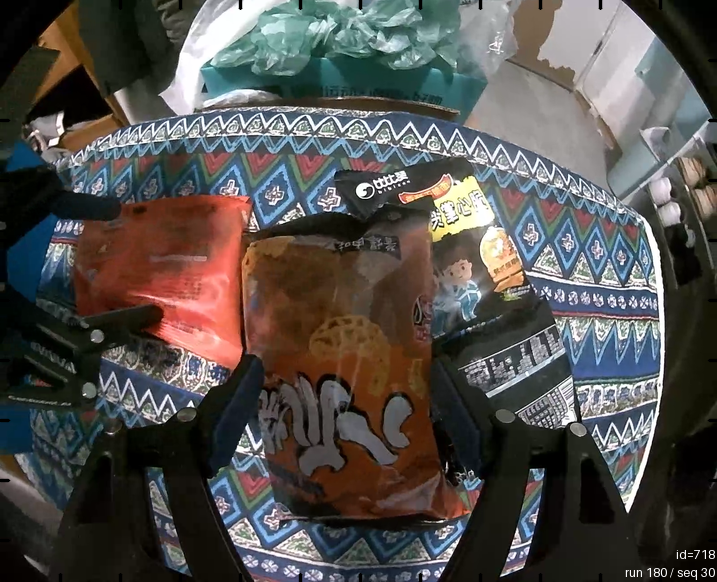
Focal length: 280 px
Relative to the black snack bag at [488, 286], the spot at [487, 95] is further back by 60.4cm.
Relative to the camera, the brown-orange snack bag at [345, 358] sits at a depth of 9.2cm.
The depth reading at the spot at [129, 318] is 10.9cm.
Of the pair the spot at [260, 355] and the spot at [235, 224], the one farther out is the spot at [235, 224].
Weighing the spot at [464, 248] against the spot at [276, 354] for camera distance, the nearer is the spot at [276, 354].
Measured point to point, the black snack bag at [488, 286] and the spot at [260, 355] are 11.8cm apart.
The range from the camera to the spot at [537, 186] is 15.8cm.
